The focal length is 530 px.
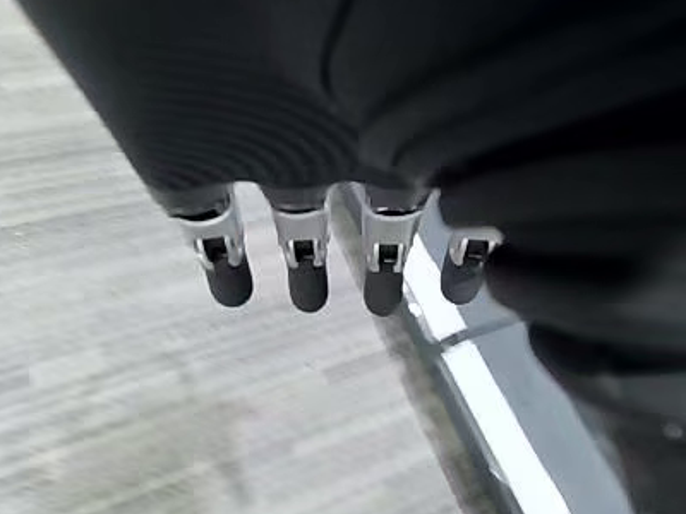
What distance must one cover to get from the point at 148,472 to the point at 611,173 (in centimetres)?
63.1

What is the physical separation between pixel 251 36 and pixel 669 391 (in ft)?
0.232

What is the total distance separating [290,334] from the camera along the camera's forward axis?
68.5cm

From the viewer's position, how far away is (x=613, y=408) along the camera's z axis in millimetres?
77

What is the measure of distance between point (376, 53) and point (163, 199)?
0.068 meters

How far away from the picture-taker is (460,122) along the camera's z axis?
0.070 meters

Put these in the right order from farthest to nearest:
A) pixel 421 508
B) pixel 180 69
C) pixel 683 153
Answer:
pixel 421 508 → pixel 180 69 → pixel 683 153

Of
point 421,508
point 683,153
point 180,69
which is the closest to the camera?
point 683,153

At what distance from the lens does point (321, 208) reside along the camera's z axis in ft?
0.533

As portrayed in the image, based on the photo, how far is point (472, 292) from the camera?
0.183 metres

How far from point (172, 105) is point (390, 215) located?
81 mm

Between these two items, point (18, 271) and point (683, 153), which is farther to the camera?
point (18, 271)

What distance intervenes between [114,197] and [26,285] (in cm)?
15.0

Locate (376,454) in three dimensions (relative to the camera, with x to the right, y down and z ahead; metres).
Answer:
(0.042, 0.244, 0.641)

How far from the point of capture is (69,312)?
2.138 ft

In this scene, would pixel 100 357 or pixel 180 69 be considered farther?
pixel 100 357

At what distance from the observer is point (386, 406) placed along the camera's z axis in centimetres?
67.0

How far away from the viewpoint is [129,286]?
26.61 inches

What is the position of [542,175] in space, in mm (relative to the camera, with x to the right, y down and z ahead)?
(25, -10, 68)

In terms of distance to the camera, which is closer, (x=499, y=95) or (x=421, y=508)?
(x=499, y=95)

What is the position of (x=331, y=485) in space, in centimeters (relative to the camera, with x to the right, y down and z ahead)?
(-1.3, 27.1, 61.5)

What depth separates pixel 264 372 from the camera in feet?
2.156

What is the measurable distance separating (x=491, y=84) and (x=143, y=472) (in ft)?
2.064
